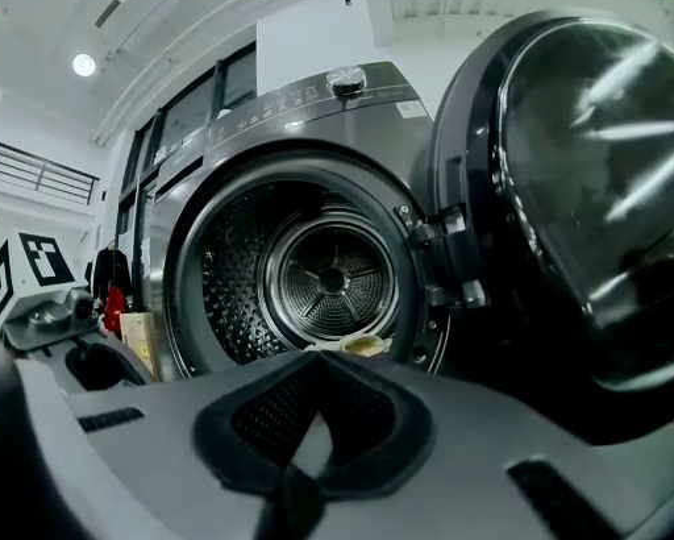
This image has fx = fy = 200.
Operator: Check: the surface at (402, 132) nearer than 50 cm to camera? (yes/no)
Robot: yes
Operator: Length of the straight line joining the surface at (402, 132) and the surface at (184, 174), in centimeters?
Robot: 40.0 cm
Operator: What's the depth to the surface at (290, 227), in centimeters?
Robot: 74.3 cm
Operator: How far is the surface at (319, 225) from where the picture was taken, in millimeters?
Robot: 731 mm
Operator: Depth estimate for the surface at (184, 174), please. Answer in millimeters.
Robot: 301 mm
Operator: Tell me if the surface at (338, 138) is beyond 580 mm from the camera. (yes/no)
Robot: no
